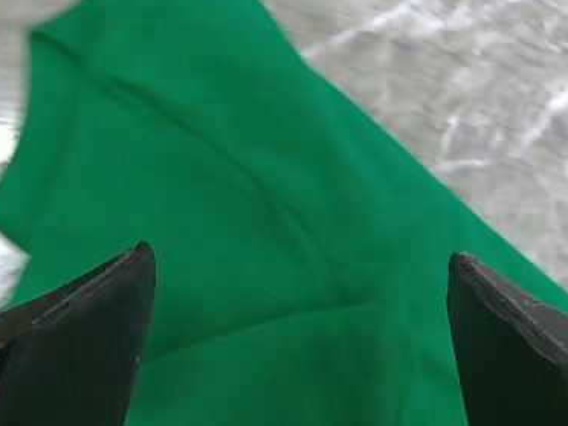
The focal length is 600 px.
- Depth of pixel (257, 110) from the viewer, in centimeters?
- ~20.5 cm
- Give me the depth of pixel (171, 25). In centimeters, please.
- ~19.7 cm
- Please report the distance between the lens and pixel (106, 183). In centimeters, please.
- ~21.5 cm
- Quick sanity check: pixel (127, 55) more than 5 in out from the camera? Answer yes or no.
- Yes
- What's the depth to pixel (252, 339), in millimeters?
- ~219 mm
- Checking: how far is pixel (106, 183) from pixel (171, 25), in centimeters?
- ~6.0 cm
